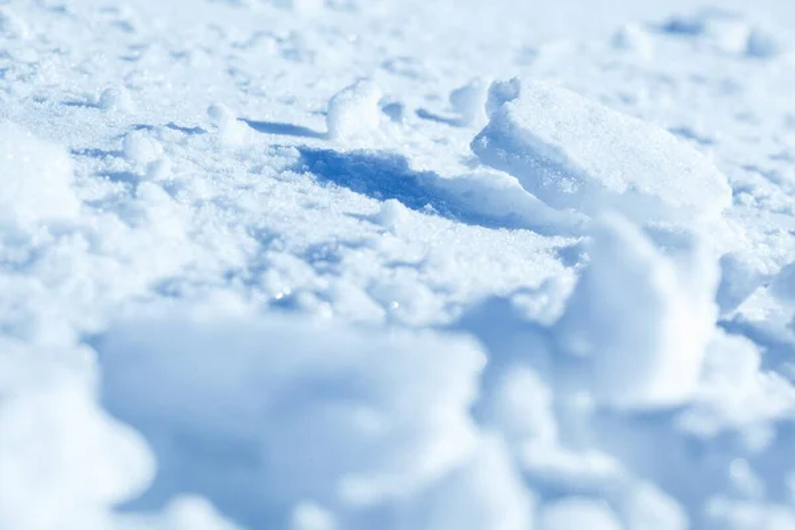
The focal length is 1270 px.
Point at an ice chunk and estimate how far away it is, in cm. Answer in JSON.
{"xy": [596, 157], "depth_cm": 60.0}
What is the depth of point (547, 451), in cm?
45.2
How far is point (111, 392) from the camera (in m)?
0.445
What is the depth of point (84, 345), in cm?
47.1
